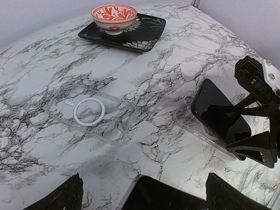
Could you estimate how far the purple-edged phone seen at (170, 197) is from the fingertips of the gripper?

about 0.113 m

